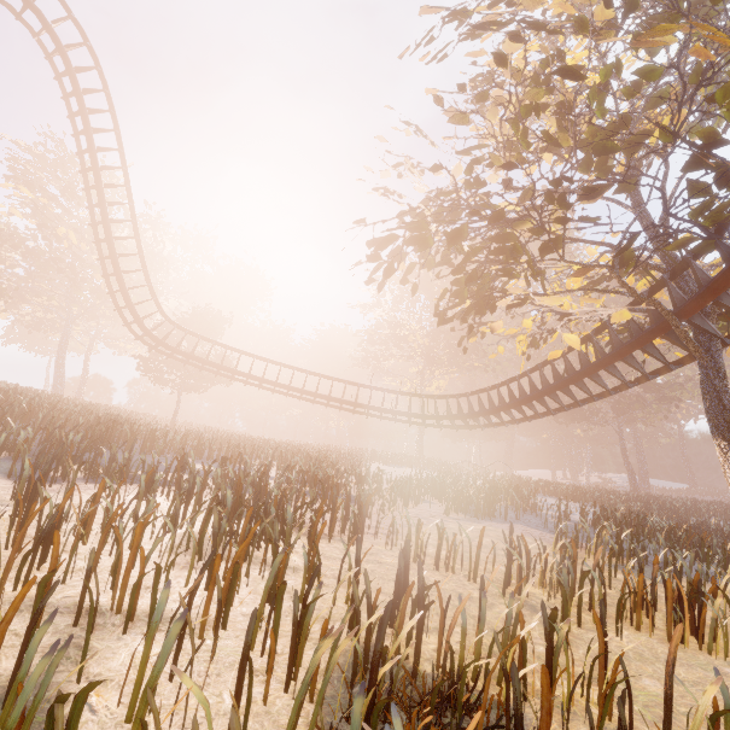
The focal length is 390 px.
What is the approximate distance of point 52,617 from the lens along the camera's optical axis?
2.78 m

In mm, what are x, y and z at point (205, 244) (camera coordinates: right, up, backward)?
(-28111, 21308, -67885)

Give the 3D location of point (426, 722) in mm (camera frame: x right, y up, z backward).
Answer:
(501, -2910, -3163)

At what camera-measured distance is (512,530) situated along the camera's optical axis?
8.24 metres

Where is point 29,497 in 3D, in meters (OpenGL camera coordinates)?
(-5.62, -2.22, -6.46)

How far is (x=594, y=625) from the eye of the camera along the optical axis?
21.9 ft

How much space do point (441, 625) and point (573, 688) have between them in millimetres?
1376

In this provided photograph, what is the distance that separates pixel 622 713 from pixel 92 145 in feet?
87.6

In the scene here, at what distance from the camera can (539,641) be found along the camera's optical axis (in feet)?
18.8

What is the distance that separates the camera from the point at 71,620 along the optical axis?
14.1 ft

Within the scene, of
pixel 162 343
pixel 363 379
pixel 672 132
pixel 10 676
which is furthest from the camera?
pixel 363 379

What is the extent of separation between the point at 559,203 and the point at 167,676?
878 cm

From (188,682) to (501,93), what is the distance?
15117mm

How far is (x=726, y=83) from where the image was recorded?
595 cm

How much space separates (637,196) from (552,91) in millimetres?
5273

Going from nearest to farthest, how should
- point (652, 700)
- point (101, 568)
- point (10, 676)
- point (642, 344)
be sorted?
point (10, 676)
point (652, 700)
point (101, 568)
point (642, 344)

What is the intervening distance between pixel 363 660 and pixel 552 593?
18.6 ft

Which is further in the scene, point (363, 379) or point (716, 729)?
point (363, 379)

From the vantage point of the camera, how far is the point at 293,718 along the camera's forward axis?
2695 mm

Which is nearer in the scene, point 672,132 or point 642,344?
point 672,132

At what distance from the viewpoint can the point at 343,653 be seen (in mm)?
4559

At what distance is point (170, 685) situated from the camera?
11.8 feet

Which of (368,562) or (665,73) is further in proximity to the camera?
(665,73)
